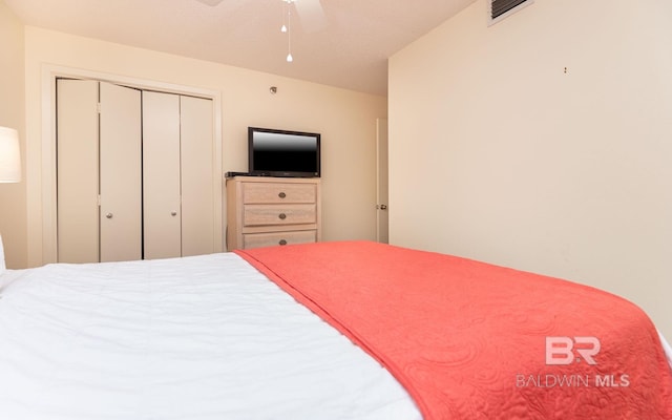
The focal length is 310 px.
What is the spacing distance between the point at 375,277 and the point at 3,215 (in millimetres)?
2604

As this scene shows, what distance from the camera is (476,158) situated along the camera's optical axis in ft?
7.41

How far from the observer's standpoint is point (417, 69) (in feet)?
9.07

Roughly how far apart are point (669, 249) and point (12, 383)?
221 cm

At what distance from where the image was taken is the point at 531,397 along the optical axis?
1.82 ft

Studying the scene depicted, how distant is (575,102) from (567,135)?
180 millimetres

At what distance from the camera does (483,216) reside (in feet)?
7.29

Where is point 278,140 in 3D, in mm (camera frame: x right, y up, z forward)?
(-614, 750, 3318)

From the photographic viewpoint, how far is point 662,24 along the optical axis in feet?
4.58

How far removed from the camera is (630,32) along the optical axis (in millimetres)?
1489

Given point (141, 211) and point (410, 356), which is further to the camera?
point (141, 211)

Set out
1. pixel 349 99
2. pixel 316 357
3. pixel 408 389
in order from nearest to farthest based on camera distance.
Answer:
pixel 408 389 → pixel 316 357 → pixel 349 99

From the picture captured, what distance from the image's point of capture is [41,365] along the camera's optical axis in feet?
1.82

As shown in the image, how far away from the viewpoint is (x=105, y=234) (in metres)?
2.74

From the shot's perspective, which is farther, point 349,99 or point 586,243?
point 349,99

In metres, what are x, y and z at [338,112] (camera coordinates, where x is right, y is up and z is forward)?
(0.03, 1.22, 3.88)

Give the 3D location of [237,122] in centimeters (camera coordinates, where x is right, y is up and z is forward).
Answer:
(-105, 93, 329)

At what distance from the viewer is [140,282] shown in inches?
44.2

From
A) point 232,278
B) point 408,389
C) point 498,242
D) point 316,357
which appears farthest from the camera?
point 498,242

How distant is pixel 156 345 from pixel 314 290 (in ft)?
1.52

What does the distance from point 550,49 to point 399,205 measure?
162cm

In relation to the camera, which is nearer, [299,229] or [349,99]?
[299,229]

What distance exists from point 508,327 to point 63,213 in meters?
3.32
